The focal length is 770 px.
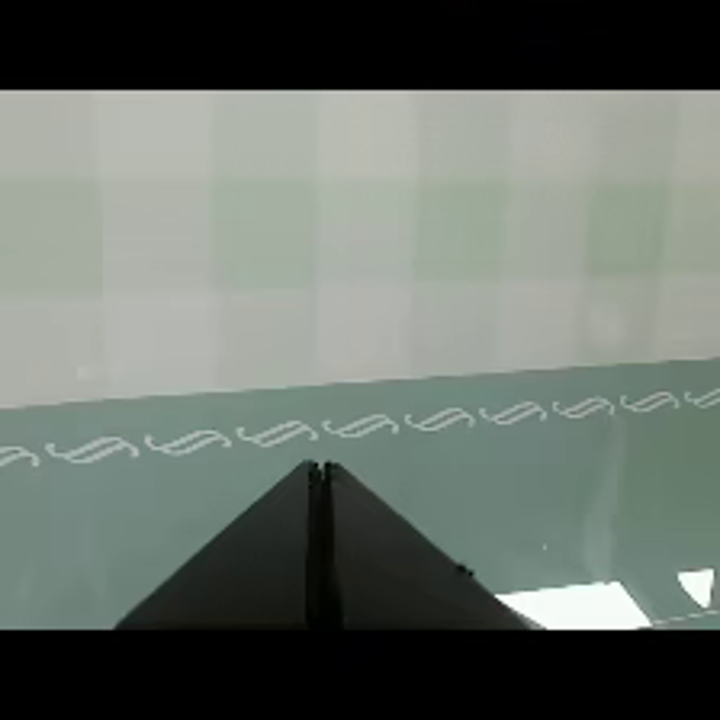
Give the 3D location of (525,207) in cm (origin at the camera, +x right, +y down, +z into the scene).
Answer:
(7.8, -6.8, 31.6)

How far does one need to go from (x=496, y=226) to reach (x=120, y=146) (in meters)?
0.149

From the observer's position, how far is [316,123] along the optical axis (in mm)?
285

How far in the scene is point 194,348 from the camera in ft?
0.948

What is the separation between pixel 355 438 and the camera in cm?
31.6

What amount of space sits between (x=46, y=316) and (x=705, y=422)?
0.971ft

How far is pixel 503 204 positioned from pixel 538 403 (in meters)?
0.088

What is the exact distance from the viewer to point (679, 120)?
328mm

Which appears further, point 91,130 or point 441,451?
point 441,451

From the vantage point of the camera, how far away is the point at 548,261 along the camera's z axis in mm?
324

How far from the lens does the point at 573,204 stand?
32.2 cm

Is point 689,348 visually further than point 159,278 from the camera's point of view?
Yes

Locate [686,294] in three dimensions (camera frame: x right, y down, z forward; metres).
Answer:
(0.158, -0.035, 0.347)

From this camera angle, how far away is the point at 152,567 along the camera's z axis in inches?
11.88

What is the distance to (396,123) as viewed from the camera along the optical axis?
0.293 meters

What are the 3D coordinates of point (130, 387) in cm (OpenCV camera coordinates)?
(-7.6, 0.5, 28.5)

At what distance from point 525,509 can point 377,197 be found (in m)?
0.155

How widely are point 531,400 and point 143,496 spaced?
6.61 inches

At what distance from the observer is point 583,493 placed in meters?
0.354

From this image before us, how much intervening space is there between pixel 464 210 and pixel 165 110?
0.121 meters
